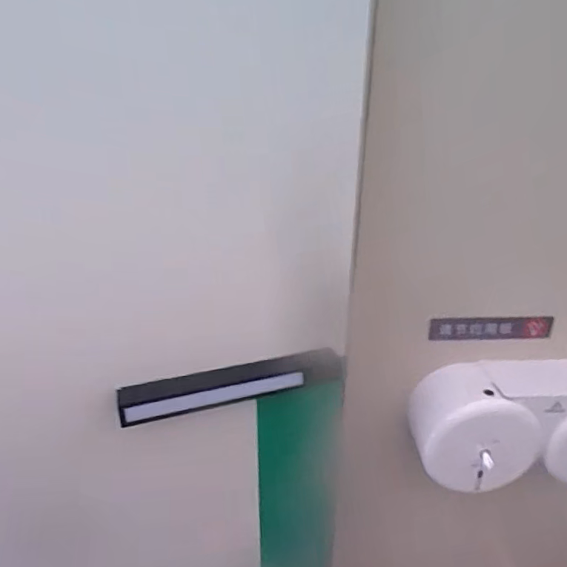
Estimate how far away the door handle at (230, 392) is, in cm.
51.8
